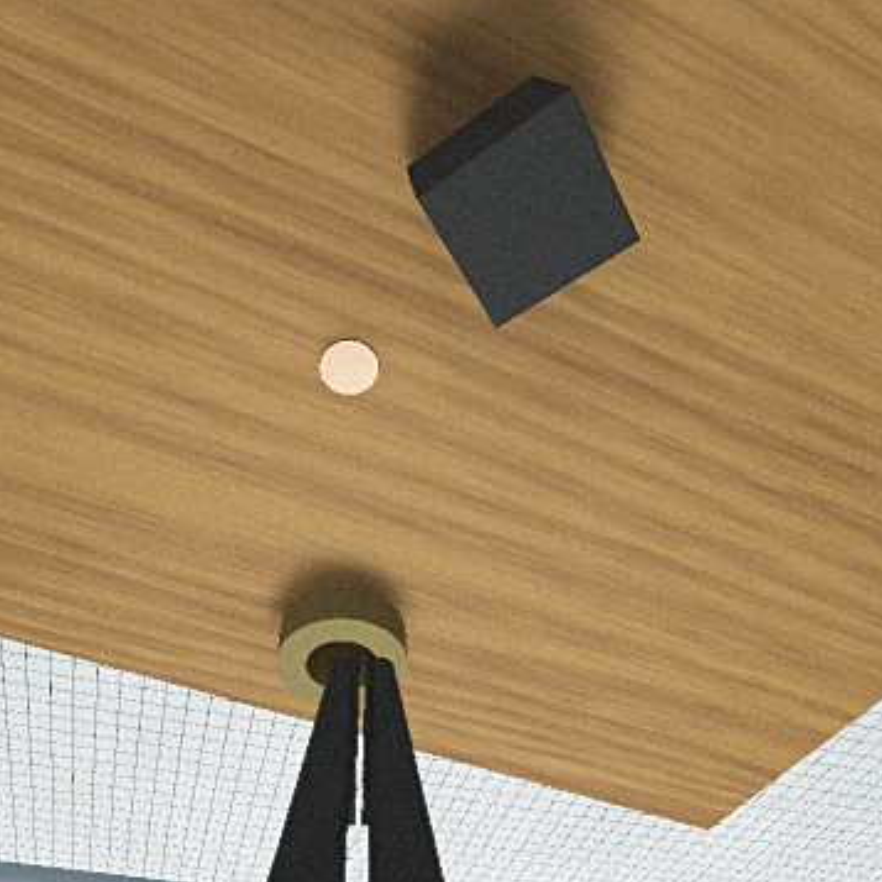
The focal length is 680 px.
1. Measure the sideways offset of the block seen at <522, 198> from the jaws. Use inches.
It comes to 1.5 in to the right.
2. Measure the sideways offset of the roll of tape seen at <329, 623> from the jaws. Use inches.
It comes to 0.6 in to the left.
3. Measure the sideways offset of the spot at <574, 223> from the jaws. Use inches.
It comes to 2.0 in to the right.
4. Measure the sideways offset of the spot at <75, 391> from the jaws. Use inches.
It comes to 4.2 in to the left.
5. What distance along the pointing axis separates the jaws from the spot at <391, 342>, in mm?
148 mm or so.
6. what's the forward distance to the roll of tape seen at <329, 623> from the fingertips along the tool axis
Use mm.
That'd be 131 mm.
